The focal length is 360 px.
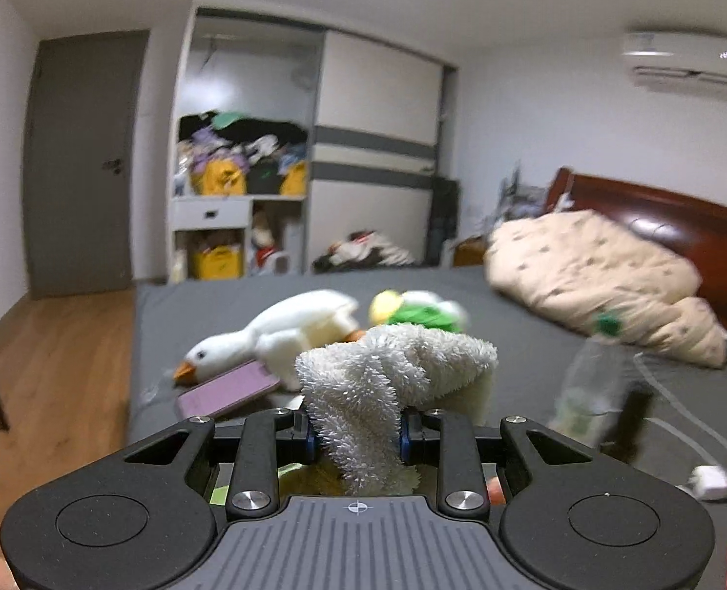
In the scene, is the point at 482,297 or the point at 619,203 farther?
the point at 619,203

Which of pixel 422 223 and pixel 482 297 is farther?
pixel 422 223

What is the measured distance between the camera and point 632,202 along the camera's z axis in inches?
59.40

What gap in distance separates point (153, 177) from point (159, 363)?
210.4 cm

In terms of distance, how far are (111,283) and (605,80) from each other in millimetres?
3527

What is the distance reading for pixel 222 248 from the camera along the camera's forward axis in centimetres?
225.2

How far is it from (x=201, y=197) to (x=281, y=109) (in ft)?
3.07

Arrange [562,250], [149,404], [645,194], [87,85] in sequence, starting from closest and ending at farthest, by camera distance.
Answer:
[149,404], [562,250], [645,194], [87,85]

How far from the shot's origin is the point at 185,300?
2.795 feet

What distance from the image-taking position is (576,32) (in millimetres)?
1545

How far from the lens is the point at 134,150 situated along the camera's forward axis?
200.2 cm

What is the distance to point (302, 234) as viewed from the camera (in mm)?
2437

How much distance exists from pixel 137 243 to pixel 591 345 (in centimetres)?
265.2

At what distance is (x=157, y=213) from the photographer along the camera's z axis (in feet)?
7.16

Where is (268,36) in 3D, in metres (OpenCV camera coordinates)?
(-0.660, -1.839, 2.039)

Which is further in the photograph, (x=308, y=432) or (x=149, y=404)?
(x=149, y=404)

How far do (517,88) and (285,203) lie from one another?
1.83m

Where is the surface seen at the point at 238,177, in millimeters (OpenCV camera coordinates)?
(-787, -749, 2125)

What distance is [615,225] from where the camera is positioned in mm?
1144

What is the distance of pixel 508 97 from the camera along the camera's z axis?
218.8cm

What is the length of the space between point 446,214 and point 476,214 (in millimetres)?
249

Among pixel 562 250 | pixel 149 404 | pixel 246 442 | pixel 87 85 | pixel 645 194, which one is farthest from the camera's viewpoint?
pixel 87 85

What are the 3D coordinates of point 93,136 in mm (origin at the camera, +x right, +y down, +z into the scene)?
(-1860, -1120, 1829)
